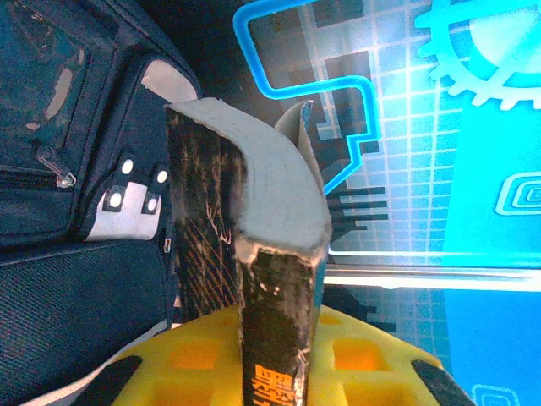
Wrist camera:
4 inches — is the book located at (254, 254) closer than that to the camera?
Yes
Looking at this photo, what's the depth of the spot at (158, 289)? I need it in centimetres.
About 36.9 centimetres
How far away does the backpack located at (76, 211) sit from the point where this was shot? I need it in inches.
About 10.6 inches
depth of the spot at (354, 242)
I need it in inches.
About 29.8 inches
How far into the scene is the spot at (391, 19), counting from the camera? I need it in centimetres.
About 35.9 centimetres
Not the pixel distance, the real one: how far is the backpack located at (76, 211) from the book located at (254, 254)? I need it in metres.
About 0.268 metres
